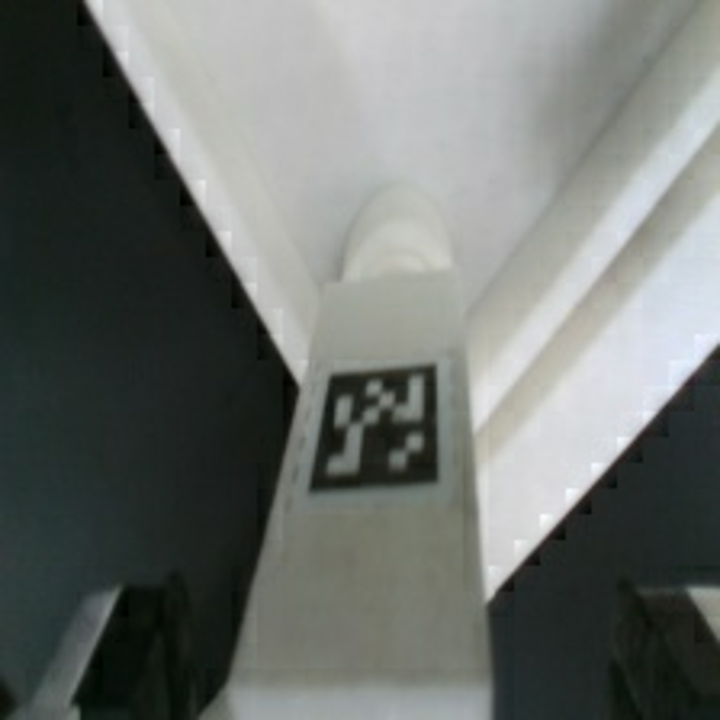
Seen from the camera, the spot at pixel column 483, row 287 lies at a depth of 156 mm.
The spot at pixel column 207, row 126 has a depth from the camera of 129 mm.
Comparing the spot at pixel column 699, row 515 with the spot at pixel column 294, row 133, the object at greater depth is the spot at pixel column 699, row 515.
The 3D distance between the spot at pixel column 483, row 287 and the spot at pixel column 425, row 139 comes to 31 mm.
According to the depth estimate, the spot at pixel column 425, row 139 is 147 mm from the camera.
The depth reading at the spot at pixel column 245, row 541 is 178 mm.
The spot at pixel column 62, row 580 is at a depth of 183 mm.
